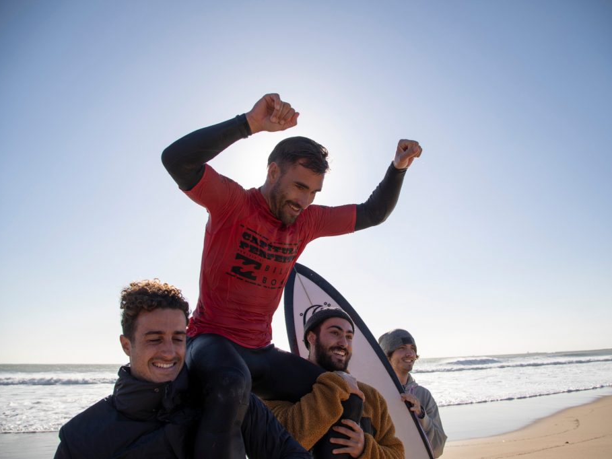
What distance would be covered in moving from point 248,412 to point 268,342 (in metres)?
0.58

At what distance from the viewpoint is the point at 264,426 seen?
2.12 metres

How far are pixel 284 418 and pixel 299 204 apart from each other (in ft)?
3.89

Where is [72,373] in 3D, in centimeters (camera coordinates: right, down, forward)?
(-1168, 719, 2285)

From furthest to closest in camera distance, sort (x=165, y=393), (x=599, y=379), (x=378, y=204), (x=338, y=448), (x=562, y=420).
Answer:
(x=599, y=379), (x=562, y=420), (x=378, y=204), (x=338, y=448), (x=165, y=393)

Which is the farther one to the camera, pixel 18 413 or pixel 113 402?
pixel 18 413

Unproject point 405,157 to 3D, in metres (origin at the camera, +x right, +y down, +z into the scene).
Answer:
(0.66, -0.48, 2.96)

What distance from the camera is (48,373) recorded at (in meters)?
22.0

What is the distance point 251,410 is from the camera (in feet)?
6.95

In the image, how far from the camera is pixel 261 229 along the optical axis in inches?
100

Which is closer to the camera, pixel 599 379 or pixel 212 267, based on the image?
pixel 212 267

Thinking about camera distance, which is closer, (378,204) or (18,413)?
(378,204)

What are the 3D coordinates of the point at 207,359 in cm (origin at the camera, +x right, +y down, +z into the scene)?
(-46, 61, 212)

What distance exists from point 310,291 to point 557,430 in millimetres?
6147

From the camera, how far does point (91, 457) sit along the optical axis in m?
1.85

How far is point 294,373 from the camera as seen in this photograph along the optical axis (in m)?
2.56

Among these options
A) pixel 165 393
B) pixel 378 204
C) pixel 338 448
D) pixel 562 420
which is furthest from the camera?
pixel 562 420

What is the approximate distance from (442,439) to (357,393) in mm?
2181

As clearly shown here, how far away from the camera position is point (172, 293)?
87.7 inches

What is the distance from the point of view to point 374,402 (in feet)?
9.56

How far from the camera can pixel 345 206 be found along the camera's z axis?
10.3 ft

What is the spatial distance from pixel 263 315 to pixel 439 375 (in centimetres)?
2013

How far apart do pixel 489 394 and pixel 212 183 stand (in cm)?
1322
